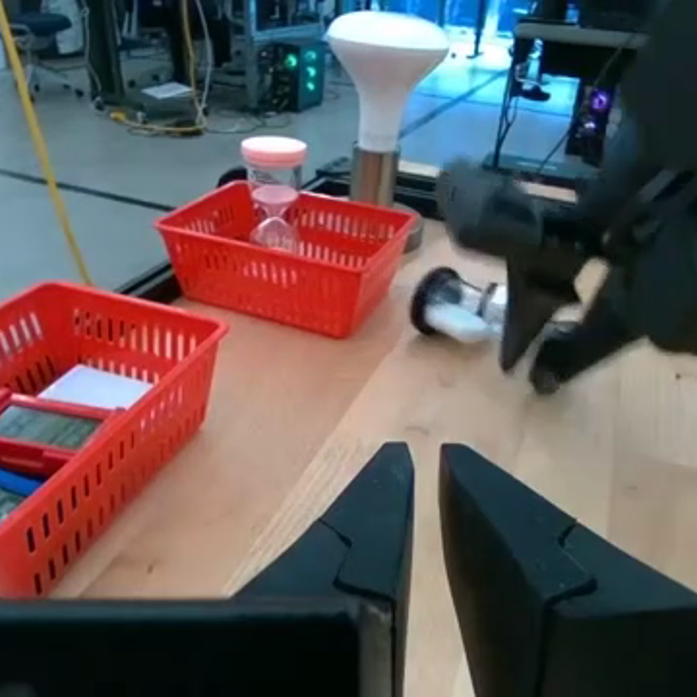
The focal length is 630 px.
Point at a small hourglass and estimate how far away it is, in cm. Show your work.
Pixel: (452, 306)
Opposite edges: (451, 337), (464, 281)
Span in the image = sqrt((464 - 451)^2 + (337 - 281)^2) = 57 px
Real span: about 3.9 cm
Depth = focal length * real span / span in the image = 630 * 3.9 / 57 = 43.1 cm
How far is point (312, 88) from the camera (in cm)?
442.5
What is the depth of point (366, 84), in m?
0.477
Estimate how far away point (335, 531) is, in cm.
7.2
